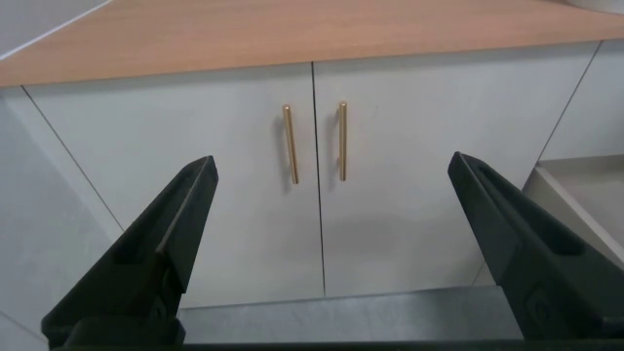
What distance is the cupboard doors at [409, 195] from the camera at, in centimeters? Answer in JSON.
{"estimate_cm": 60.0}
please estimate depth for the surface at [306, 145]
I need it in centimeters. Answer in JSON.
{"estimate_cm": 50.5}
is the surface at [162, 101] closer than 33 cm to the camera
Answer in JSON.
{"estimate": false}
I need to know if the surface at [44, 307] is closer than 30 cm to the camera. Answer in JSON.
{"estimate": false}
